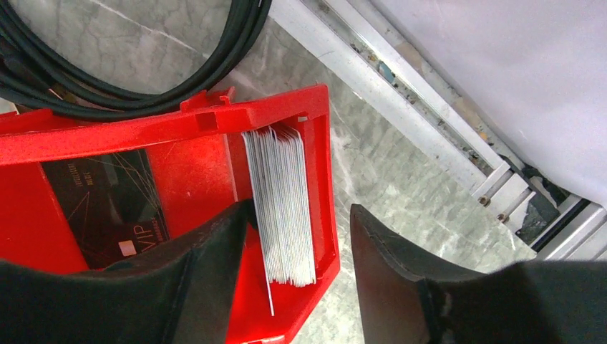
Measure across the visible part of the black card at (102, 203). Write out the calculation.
Actual span ≈ 5.6 cm
Opposite edges: (66, 218), (154, 182)
Span in the image = sqrt((154 - 66)^2 + (218 - 182)^2) = 95 px
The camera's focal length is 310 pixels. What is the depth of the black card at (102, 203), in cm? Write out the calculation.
Distance from the camera = focal length * actual span / span in the image = 310 * 5.6 / 95 = 18.3 cm
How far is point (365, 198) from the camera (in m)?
0.225
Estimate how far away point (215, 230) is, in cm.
10.5
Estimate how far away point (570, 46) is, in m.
0.155
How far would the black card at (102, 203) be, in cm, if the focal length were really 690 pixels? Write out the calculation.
Distance from the camera = focal length * actual span / span in the image = 690 * 5.6 / 95 = 40.7 cm
